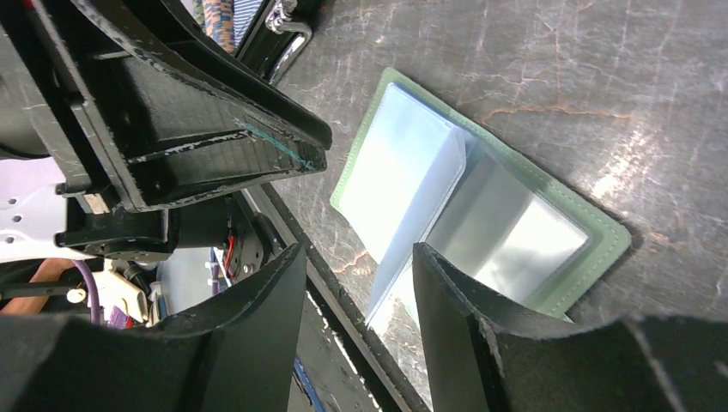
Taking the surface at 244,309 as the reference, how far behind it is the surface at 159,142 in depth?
7.5 cm.
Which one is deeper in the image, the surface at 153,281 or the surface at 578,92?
The surface at 153,281 is deeper.
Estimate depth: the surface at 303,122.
The surface at 303,122 sits about 18.1 cm away.
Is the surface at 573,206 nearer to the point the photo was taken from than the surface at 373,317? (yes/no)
yes
